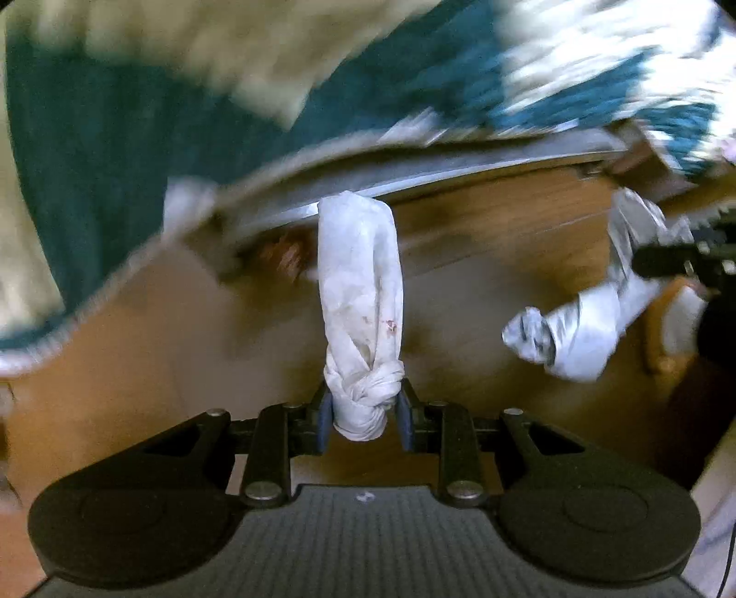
Looking at this photo, would you say pixel (595,556) is nearer to the camera than the wood floor near (184,350)? Answer: Yes
Relative to the camera, is pixel (277,60) nearer than pixel (384,95)? Answer: Yes
Can you tell me which is farther away, pixel (290,329) or pixel (188,475)? Answer: Pixel (290,329)
